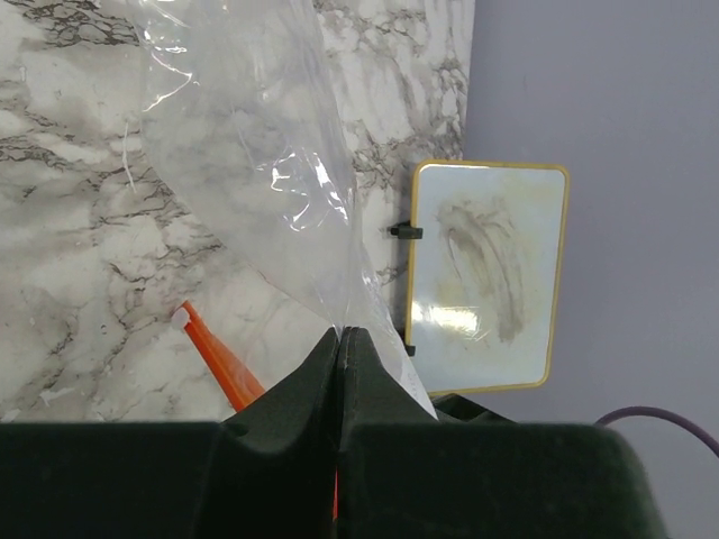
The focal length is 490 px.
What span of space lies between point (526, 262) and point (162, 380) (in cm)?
46.3

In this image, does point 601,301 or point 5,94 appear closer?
point 5,94

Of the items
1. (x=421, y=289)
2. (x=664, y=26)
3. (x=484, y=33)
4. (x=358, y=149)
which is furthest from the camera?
(x=484, y=33)

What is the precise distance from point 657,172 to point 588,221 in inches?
4.37

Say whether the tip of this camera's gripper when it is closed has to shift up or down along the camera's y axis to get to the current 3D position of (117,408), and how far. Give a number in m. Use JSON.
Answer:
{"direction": "down", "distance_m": 0.066}

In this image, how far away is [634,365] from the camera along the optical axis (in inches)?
27.91

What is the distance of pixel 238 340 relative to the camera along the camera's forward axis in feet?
1.272

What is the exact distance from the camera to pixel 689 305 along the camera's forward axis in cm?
66.2

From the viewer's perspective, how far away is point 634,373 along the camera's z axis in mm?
710

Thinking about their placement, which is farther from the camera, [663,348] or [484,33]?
[484,33]

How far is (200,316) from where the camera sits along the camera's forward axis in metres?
0.351

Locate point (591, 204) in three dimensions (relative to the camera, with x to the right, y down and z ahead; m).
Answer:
(0.345, -0.096, 0.717)

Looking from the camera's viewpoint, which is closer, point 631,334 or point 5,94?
point 5,94

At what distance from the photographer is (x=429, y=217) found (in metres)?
0.584

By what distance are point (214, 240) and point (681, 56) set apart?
2.163ft

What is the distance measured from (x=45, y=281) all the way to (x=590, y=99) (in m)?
0.717

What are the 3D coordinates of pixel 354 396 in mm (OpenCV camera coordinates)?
(-1, 23, 89)

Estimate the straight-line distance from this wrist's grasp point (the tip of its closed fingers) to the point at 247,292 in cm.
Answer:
25.7

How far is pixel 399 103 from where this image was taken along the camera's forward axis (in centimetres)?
56.6

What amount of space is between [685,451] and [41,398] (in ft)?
2.590

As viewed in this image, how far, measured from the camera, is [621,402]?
0.723m

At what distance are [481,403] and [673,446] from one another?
289mm

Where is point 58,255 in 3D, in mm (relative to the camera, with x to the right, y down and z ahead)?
(-161, -8, 262)

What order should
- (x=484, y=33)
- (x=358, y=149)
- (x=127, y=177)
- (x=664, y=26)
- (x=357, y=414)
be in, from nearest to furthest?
(x=357, y=414) < (x=127, y=177) < (x=358, y=149) < (x=664, y=26) < (x=484, y=33)

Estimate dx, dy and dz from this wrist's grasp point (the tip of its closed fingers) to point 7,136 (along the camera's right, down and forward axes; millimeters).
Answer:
(-165, -84, 86)

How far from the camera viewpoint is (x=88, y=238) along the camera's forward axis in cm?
27.5

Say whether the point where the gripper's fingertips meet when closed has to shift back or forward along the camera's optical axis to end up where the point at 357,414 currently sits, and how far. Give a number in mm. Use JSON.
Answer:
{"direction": "back", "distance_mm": 69}
